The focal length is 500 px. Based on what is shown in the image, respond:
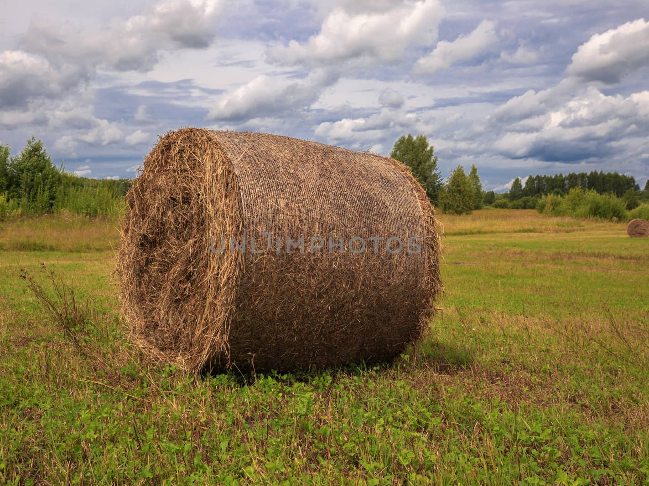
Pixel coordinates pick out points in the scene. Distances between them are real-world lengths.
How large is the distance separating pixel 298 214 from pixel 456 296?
6.74 metres

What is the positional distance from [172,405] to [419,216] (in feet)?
11.6

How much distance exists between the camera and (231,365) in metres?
5.52

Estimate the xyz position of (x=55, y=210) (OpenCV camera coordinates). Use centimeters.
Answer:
(-1446, -177, 2676)

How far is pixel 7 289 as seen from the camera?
10800mm

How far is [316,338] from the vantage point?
550 centimetres

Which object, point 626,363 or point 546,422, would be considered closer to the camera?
point 546,422

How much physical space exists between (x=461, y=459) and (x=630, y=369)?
3.57 m

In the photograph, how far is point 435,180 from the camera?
234 feet

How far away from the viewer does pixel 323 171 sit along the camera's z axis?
5.75 meters

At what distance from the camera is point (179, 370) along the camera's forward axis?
560 centimetres

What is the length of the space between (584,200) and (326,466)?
235 feet

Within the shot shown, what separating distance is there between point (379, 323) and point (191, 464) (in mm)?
2765

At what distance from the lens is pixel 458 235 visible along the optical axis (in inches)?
1481

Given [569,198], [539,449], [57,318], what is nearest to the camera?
[539,449]

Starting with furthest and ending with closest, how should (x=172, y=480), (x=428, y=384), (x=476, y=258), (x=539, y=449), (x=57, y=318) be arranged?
(x=476, y=258) → (x=57, y=318) → (x=428, y=384) → (x=539, y=449) → (x=172, y=480)

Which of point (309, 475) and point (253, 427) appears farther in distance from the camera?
point (253, 427)

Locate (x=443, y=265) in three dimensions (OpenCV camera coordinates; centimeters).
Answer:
(406, 78, 1728)

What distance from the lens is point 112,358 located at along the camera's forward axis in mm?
6129

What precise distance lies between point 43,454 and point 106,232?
20036 millimetres

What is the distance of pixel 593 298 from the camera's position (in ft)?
36.8

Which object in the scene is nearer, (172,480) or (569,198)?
(172,480)

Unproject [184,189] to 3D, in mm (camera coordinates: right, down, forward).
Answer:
(-1707, -653, 6125)
